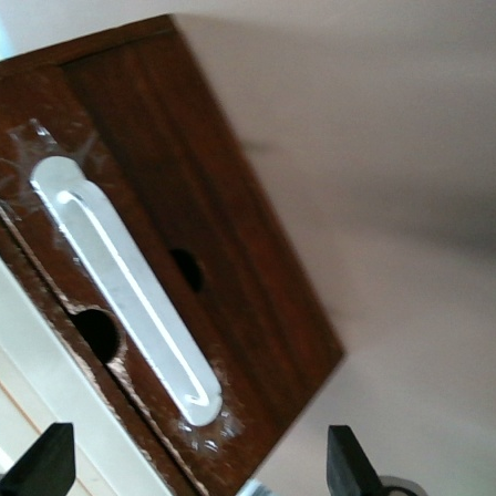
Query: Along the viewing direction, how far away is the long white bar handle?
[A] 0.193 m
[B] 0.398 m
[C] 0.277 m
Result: [C]
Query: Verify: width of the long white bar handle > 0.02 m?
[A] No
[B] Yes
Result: [B]
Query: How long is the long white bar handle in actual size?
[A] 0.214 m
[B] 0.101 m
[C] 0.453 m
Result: [A]
